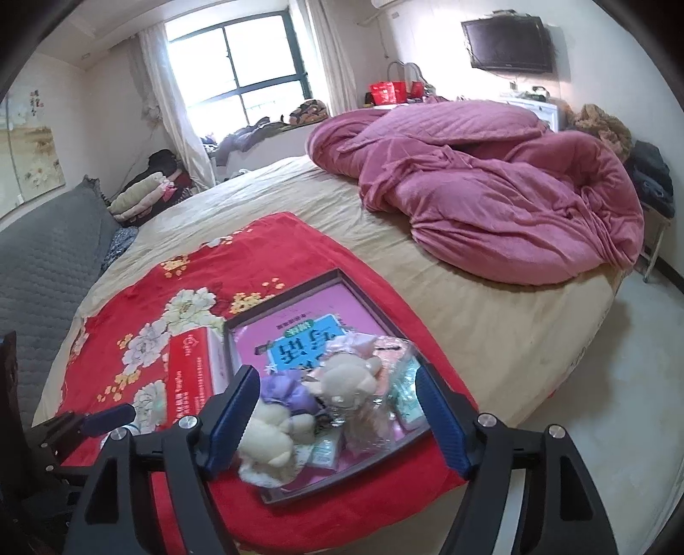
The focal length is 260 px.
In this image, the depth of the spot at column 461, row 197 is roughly 0.402 m.
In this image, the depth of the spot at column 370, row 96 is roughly 2.516 m.
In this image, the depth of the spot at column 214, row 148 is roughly 2.318 m.
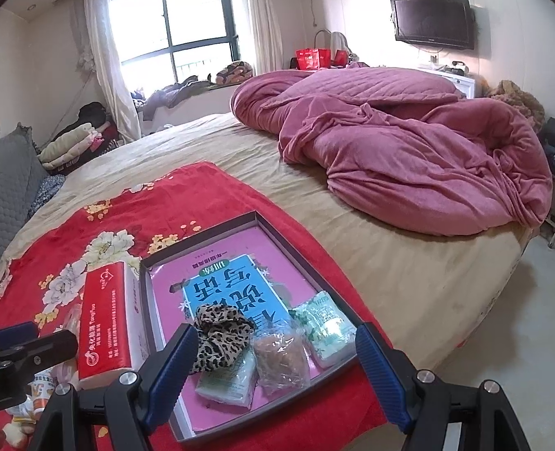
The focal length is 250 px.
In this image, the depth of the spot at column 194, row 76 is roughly 2.711 m.
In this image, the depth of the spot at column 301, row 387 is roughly 0.200 m.
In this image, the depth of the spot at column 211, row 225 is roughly 0.491 m.
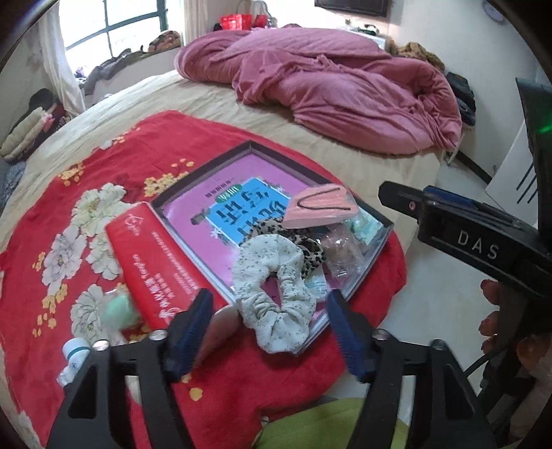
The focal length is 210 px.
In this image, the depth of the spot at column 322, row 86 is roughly 0.399 m.
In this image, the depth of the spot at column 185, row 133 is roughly 0.478 m.
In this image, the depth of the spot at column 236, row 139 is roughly 0.442 m.
